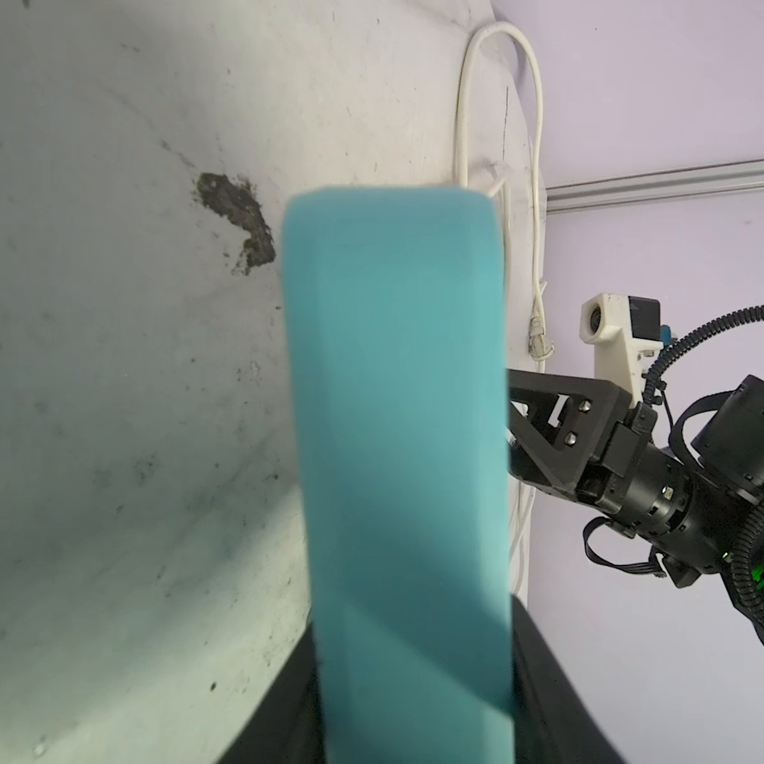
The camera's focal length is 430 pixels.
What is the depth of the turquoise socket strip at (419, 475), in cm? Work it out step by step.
Physical size ~ 3.0 cm
Edges: (301, 480), (506, 473)
Size in the image = sqrt((506 - 301)**2 + (480 - 473)**2) = 205 px
Distance from the camera = focal length * physical size / size in the image = 430 * 3.0 / 205 = 6.3 cm
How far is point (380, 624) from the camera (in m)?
0.065
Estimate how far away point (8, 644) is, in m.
0.086
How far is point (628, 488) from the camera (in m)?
0.258
